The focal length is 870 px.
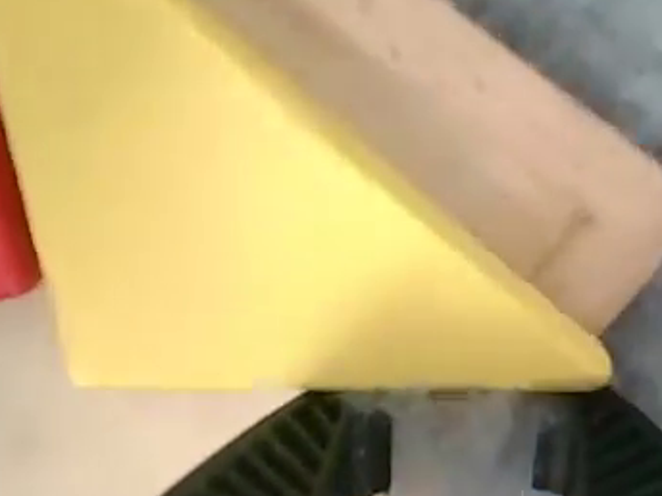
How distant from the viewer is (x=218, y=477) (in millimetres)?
100

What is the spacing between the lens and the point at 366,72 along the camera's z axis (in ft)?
0.340

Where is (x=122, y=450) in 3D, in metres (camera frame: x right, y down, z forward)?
(-0.030, 0.029, 0.131)

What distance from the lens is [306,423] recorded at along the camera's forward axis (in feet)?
0.368

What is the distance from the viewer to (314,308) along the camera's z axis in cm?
10.6

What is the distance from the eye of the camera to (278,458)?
10.5 cm

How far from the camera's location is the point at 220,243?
0.104 m

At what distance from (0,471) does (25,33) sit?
6.7 centimetres

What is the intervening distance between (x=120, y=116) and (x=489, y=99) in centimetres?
4.2

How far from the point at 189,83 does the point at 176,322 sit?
0.031 metres

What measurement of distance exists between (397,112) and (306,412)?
4.0 cm

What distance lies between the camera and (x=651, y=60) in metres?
0.105

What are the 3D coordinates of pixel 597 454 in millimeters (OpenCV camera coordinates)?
(32, 25, 102)

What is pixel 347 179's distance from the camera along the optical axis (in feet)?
0.325

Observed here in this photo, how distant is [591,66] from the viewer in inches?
4.17

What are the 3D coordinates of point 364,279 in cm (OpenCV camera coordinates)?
(0.4, 0.4, 10.3)

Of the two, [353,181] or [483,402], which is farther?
[483,402]

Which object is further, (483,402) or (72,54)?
(483,402)

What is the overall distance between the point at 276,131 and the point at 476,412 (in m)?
0.050
